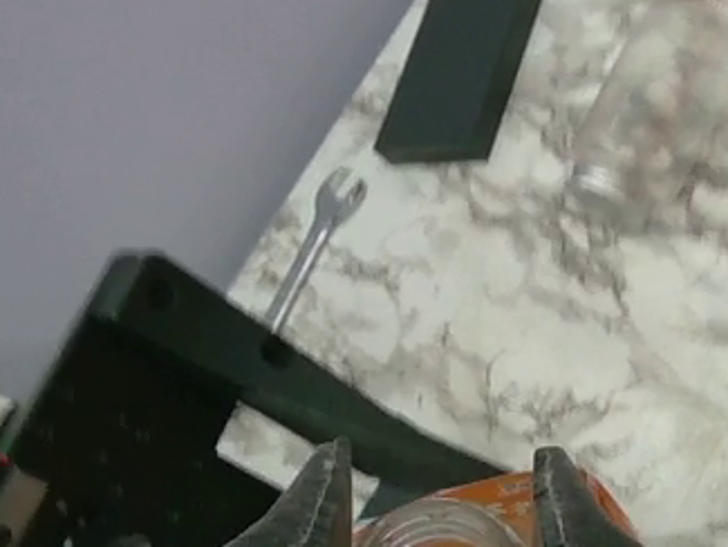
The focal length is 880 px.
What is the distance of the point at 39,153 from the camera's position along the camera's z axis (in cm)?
72.4

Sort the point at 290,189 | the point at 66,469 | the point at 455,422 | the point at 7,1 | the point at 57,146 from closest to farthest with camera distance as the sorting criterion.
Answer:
1. the point at 66,469
2. the point at 455,422
3. the point at 7,1
4. the point at 57,146
5. the point at 290,189

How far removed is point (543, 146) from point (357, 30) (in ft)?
0.924

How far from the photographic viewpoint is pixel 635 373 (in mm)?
499

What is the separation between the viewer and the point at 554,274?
572mm

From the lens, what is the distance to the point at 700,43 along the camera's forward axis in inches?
22.70

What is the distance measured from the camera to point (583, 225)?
0.574m

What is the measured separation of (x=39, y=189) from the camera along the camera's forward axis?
0.733m

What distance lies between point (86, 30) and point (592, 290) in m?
0.434

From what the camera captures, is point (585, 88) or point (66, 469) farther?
point (585, 88)

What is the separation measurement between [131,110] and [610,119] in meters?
0.392

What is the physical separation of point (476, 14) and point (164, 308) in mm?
540

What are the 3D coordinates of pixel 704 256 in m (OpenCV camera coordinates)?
(0.203, -0.011, 0.504)

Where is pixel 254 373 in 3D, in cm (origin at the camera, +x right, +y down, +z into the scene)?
(-2.7, 2.6, 22.8)

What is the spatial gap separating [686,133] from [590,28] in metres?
0.139

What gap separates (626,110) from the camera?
59.3cm

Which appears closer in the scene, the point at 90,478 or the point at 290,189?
the point at 90,478

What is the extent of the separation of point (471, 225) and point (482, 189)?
29mm

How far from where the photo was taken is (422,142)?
680mm

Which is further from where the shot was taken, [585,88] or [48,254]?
[48,254]

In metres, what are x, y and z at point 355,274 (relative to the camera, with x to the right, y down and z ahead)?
(-0.005, 0.002, 0.700)

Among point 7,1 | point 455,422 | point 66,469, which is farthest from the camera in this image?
point 7,1

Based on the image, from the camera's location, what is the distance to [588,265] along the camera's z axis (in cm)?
55.6
